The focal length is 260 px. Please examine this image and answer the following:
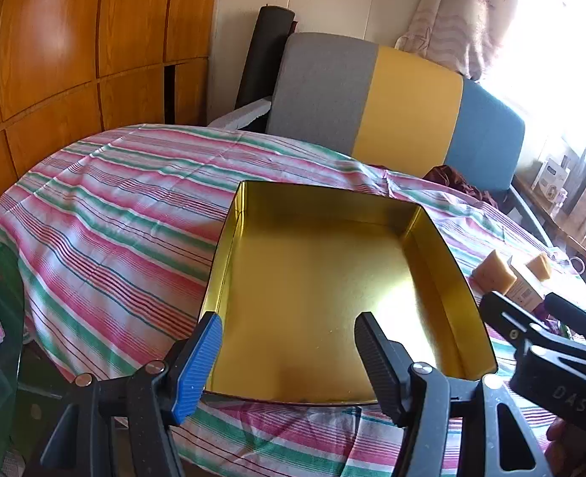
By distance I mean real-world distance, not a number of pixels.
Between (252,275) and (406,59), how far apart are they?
103.6 cm

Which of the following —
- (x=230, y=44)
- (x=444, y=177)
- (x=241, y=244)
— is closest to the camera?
(x=241, y=244)

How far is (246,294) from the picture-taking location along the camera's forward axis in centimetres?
27.0

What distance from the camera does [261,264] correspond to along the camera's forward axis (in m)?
0.306

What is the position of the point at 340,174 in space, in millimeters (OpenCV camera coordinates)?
(96, -131, 513)

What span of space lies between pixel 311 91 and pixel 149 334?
1020mm

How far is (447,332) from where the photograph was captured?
261mm

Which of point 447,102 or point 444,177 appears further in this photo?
point 447,102

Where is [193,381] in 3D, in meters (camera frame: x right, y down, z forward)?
(-0.034, 0.049, 0.075)

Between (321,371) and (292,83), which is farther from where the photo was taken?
(292,83)

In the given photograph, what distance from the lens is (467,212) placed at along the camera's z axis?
0.474 metres

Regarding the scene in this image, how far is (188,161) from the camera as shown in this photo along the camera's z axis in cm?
47.6

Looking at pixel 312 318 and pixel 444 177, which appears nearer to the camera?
pixel 312 318

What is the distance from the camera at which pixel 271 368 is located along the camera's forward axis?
0.214m

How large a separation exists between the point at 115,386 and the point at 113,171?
0.512m

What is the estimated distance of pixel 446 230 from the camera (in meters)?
0.427

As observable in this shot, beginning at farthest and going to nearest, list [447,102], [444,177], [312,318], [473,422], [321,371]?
1. [447,102]
2. [444,177]
3. [312,318]
4. [321,371]
5. [473,422]

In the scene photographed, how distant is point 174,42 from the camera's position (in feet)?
2.766

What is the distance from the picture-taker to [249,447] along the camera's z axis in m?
0.156

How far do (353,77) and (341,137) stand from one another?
10.23 inches

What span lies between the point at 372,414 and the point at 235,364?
0.433 feet

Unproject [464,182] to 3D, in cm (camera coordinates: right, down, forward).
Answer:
(54.9, -18.3, 69.1)

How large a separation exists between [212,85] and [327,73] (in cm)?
73.0
